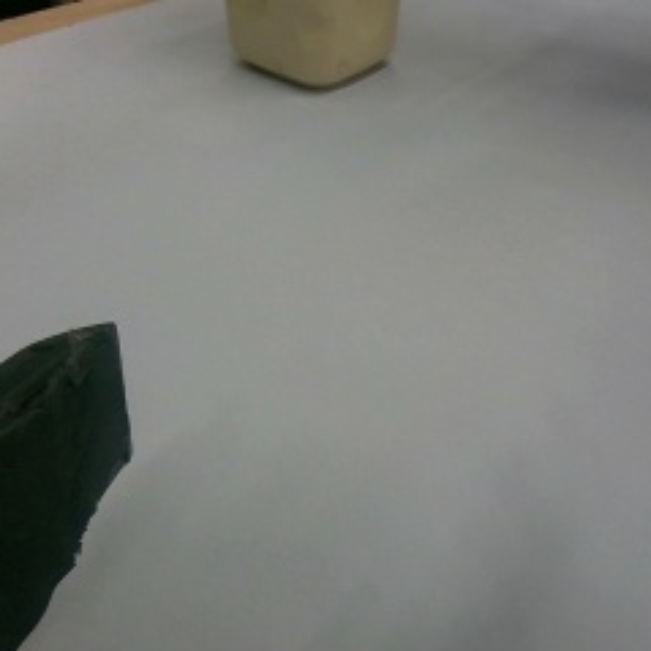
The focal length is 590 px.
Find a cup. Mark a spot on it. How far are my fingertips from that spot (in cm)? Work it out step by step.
Where the fingertips would meet: at (412, 366), depth ≈ 11.4 cm
Cup: at (314, 34), depth ≈ 31.3 cm
Forward = object depth − fingertip depth = 31.3 − 11.4 = 19.9 cm
Right of the fingertips ≈ -3.5 cm
Down from the fingertips ≈ -16.4 cm
Distance = √(forward² + right² + down²) = √(19.9² + (-3.5)² + (-16.4)²) = 26.0 cm
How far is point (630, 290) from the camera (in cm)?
23.3
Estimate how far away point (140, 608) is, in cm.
14.0
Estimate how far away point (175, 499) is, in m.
0.16
